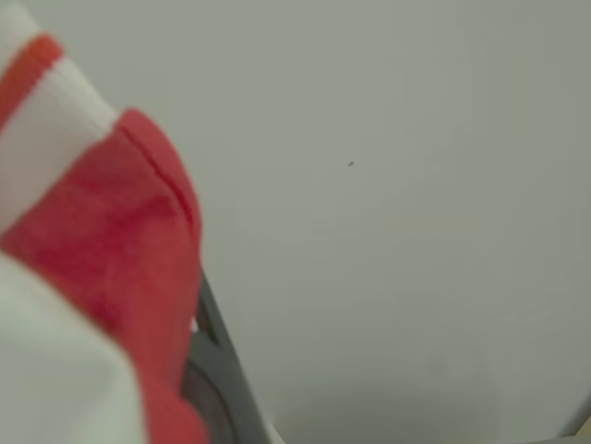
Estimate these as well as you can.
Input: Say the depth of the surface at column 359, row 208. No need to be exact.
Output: 538 mm
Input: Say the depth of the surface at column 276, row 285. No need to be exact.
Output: 541 mm
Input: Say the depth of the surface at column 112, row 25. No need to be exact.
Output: 387 mm
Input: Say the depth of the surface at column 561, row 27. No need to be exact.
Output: 530 mm
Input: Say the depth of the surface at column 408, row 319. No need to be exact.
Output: 637 mm
